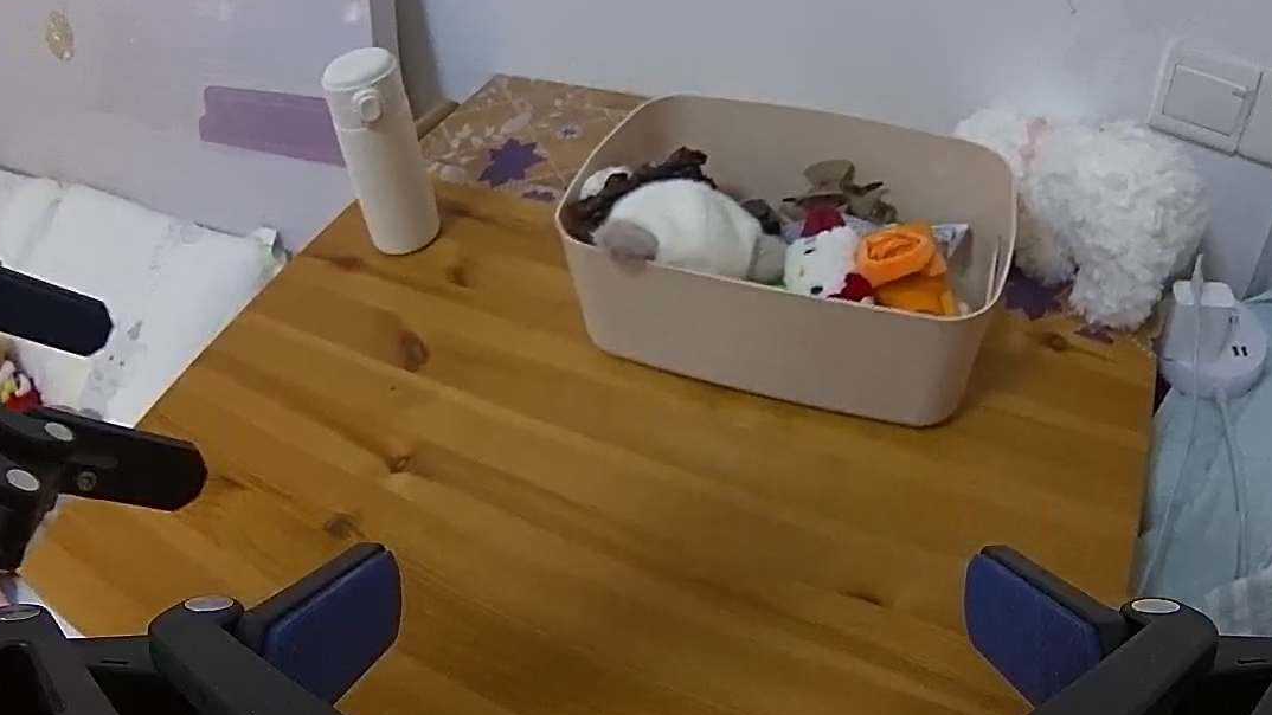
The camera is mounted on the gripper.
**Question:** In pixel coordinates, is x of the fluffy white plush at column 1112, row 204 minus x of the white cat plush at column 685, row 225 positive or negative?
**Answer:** positive

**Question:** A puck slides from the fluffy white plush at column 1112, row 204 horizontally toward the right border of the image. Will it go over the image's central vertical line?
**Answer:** no

